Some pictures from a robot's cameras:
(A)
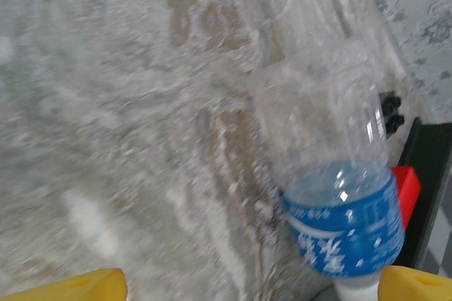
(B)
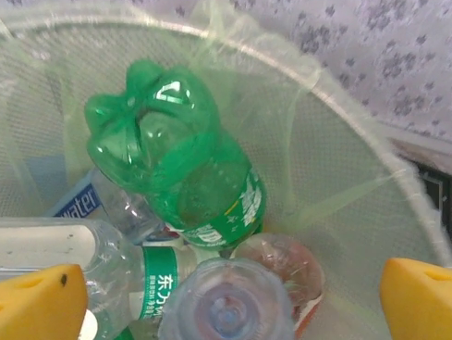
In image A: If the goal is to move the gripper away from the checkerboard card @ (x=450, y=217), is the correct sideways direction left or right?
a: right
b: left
b
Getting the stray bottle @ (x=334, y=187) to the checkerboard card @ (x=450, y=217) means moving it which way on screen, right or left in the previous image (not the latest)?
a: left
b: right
b
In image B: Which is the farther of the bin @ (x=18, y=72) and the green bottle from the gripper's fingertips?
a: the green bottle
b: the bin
b
